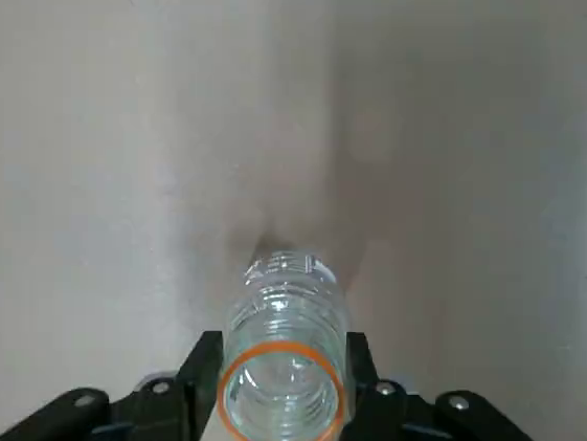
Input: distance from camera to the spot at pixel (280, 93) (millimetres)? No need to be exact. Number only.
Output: 206
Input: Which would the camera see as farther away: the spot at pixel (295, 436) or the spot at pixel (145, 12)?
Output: spot at pixel (145, 12)
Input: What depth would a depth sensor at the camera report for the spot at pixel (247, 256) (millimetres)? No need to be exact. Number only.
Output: 222
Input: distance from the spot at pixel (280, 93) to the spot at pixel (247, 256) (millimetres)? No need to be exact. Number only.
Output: 87
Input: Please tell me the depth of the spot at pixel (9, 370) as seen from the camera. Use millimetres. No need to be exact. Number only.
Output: 238
